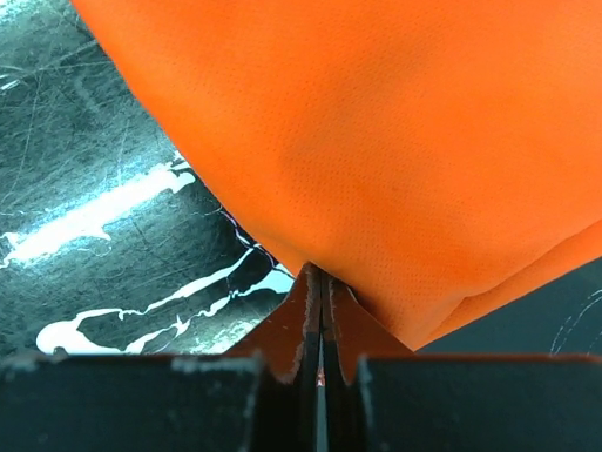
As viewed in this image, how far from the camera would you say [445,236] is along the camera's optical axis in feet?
0.442

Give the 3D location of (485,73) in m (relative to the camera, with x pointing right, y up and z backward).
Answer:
(0.054, 0.044, -0.130)

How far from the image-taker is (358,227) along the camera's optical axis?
13.2cm

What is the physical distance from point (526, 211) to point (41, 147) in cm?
14.6

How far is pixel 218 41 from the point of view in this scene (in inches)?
4.71

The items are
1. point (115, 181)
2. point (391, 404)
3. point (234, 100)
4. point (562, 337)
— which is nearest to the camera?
point (391, 404)

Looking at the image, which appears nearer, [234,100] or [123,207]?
[234,100]

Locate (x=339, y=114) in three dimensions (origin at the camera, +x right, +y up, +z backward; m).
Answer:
(0.011, 0.031, -0.126)

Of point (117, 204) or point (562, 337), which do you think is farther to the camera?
point (562, 337)

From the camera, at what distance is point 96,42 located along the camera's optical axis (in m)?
0.131

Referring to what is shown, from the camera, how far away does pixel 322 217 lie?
13.0 centimetres

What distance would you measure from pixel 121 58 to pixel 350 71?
0.061 m

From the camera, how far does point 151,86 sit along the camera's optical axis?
122mm

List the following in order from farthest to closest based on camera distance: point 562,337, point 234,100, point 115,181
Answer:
point 562,337 → point 115,181 → point 234,100

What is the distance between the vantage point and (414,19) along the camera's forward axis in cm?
12.5

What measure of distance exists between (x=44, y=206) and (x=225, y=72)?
7.0cm

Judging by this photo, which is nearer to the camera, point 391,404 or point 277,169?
point 391,404

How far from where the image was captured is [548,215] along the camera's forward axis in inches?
5.48

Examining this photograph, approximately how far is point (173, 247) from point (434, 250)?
0.082 m

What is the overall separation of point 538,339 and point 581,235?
51 mm

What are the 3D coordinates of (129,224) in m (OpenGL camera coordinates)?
(-0.053, 0.000, -0.146)

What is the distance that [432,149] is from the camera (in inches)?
5.21

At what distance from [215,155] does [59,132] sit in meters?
0.048
